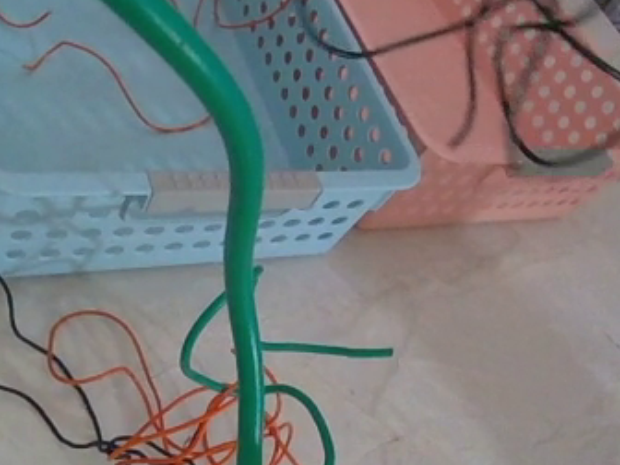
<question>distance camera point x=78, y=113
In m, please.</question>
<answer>Roughly 0.388 metres.</answer>
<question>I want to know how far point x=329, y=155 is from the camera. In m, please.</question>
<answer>It's 0.411 metres away.</answer>
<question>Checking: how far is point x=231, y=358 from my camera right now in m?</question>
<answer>Close to 0.346 metres.</answer>
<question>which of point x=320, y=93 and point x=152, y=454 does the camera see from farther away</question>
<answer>Point x=320, y=93 is further.</answer>
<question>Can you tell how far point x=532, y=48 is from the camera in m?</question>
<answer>Roughly 0.564 metres.</answer>
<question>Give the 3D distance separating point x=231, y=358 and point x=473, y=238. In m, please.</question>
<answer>The distance is about 0.205 metres.</answer>
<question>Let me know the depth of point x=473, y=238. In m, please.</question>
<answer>About 0.481 metres.</answer>
